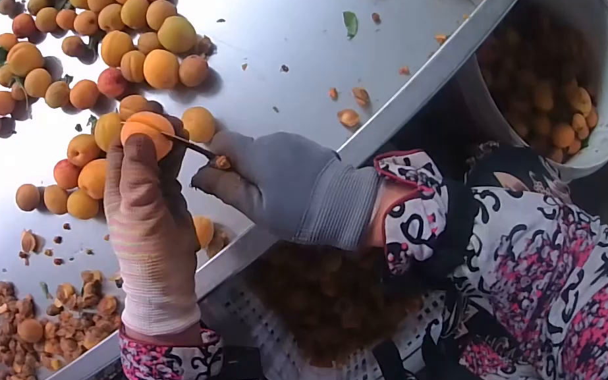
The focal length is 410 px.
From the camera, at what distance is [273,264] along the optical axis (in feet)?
2.429

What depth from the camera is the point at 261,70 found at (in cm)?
43.5

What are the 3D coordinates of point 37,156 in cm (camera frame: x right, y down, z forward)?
(-35.8, -4.1, 46.2)

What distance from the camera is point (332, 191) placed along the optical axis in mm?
263

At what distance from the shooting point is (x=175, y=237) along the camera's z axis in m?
0.277

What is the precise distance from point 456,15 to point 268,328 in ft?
1.823

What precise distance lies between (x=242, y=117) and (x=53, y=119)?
0.267 metres

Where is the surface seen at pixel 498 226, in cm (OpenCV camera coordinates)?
(13.7, 2.7, 25.6)

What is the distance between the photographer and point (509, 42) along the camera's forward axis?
57.0cm

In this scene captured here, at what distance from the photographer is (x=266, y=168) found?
0.859 feet

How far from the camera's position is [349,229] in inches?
10.44

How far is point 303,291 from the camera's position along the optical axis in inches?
28.23

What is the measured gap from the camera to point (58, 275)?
0.448 metres

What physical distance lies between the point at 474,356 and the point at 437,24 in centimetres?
35.5

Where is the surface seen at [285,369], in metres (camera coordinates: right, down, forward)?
(-0.016, 0.297, 0.625)
